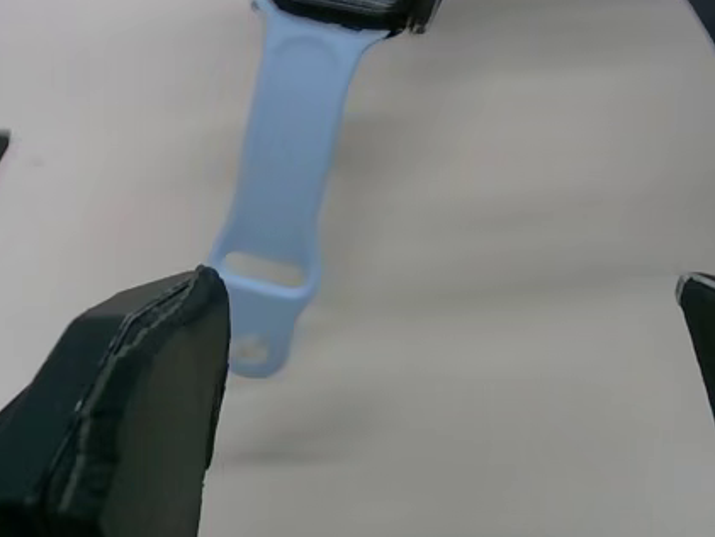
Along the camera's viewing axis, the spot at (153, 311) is 7.7 centimeters out.
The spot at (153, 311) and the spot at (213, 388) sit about 1.7 centimeters from each other.
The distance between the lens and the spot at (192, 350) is 8.0 centimeters.
